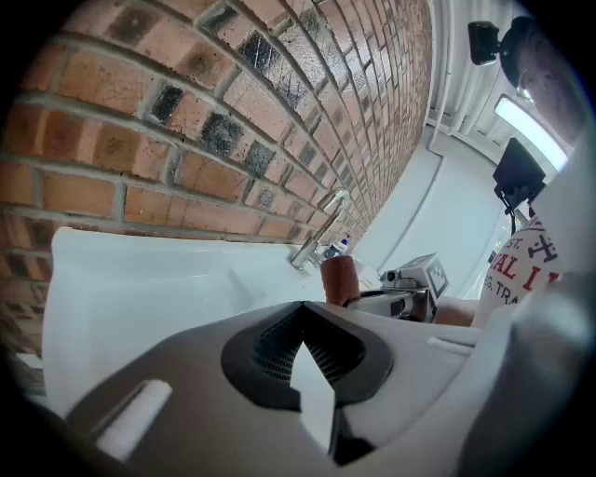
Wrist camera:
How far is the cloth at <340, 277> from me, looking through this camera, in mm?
178 mm
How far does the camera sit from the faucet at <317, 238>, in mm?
411 mm
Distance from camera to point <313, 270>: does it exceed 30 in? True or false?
false
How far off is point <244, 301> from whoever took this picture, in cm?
23.6 cm
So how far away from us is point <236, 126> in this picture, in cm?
15.2 cm
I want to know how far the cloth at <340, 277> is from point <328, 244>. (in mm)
614 mm
